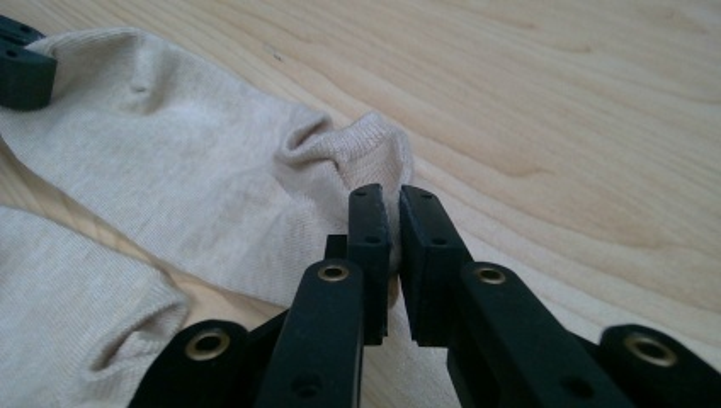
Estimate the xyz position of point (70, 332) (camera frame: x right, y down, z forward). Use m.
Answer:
(-0.087, 0.039, 0.110)

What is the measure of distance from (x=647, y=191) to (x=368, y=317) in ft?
0.458

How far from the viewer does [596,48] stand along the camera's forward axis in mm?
202

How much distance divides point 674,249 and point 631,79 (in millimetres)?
100

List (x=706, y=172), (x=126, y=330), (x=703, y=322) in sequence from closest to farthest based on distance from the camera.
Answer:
(x=126, y=330), (x=703, y=322), (x=706, y=172)

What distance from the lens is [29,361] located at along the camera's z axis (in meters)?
0.105

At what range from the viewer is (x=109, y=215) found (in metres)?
0.120

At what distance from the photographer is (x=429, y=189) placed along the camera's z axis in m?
0.146

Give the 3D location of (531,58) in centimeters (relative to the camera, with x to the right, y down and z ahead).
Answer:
(9.1, -7.7, 19.4)

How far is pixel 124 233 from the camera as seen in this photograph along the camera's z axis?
116mm

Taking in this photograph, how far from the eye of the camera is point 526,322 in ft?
0.188

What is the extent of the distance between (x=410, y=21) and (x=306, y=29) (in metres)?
0.059

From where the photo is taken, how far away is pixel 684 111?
17.6 cm

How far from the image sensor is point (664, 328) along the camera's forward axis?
11.9cm

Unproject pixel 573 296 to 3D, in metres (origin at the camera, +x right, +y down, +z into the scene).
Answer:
(0.072, 0.031, 0.124)

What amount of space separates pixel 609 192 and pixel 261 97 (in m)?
0.152

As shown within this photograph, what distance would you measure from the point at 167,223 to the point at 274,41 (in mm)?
122

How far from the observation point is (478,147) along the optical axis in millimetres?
159

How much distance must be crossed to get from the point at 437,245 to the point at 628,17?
0.238 metres

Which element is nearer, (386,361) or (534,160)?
(386,361)

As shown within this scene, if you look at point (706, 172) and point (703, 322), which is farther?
point (706, 172)

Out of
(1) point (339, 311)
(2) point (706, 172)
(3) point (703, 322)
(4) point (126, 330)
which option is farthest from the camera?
(2) point (706, 172)

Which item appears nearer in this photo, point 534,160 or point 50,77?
point 50,77
